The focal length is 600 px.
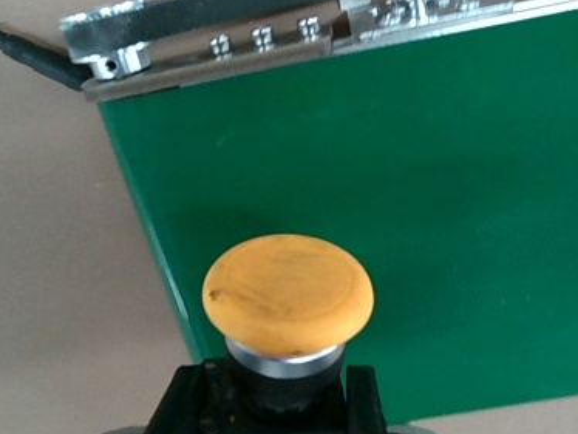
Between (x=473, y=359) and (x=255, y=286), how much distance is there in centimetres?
12.0

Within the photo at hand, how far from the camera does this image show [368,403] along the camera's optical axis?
0.461 feet

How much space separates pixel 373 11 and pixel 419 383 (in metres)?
0.14

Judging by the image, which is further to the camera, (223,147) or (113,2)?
(113,2)

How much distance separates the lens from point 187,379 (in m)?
0.16

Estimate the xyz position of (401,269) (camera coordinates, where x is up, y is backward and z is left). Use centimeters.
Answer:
(-1.8, -20.9, -3.9)

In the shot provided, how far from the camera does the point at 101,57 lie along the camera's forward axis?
183mm

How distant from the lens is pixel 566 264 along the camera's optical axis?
20.4 cm

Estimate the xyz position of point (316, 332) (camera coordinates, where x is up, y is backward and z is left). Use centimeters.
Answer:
(-2.5, -13.1, -0.6)

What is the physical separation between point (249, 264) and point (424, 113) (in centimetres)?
7.8

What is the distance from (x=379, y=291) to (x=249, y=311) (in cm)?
9.1

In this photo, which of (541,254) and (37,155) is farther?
(37,155)

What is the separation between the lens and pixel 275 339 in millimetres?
130

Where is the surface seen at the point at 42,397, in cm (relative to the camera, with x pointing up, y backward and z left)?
(-9.8, -33.8, 13.4)

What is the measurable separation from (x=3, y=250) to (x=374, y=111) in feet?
0.67

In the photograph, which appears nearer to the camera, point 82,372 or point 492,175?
point 492,175

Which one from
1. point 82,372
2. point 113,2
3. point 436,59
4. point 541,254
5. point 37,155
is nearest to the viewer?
point 436,59

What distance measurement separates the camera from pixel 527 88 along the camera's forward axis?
17.7cm

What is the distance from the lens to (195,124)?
190mm

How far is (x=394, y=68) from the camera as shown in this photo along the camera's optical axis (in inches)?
6.98

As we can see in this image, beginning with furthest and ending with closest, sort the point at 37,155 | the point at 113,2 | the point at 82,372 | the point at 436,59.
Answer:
1. the point at 82,372
2. the point at 37,155
3. the point at 113,2
4. the point at 436,59

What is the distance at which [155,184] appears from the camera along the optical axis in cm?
20.1

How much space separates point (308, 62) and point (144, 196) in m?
0.07
